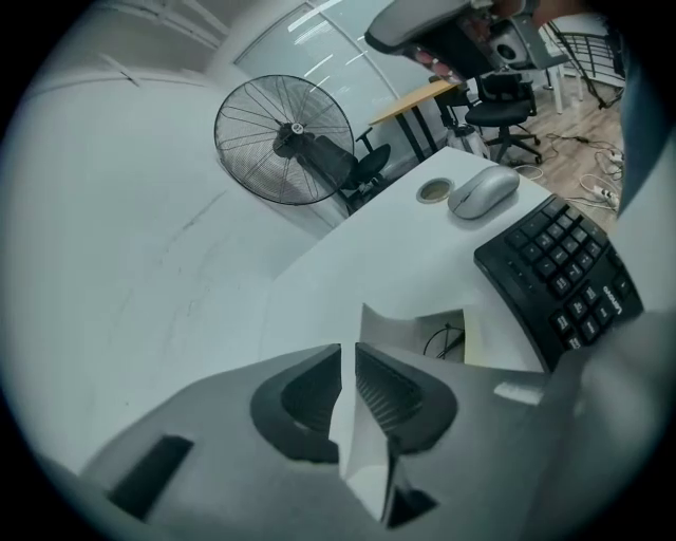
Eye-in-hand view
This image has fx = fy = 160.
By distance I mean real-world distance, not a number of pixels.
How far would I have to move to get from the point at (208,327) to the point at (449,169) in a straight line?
Roughly 57.7cm
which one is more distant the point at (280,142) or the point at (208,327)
The point at (280,142)
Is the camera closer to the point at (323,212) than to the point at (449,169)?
No
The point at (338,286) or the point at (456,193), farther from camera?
The point at (338,286)
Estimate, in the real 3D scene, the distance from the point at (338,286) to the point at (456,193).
Roughly 23.0cm
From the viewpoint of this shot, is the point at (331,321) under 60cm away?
Yes
